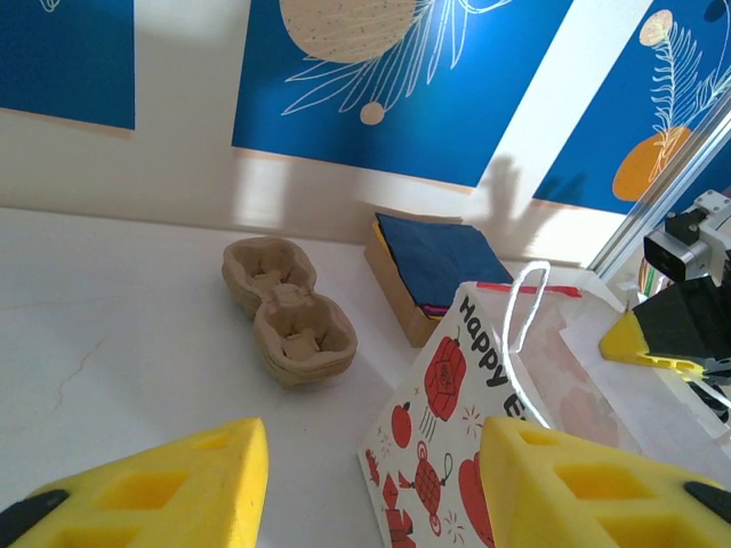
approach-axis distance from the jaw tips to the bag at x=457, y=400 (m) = 0.167
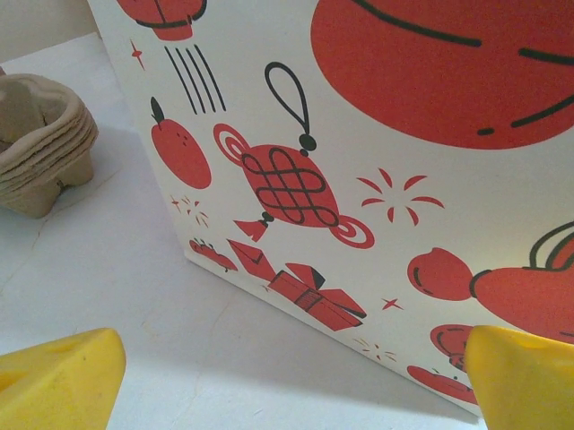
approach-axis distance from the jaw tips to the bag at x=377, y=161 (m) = 0.028
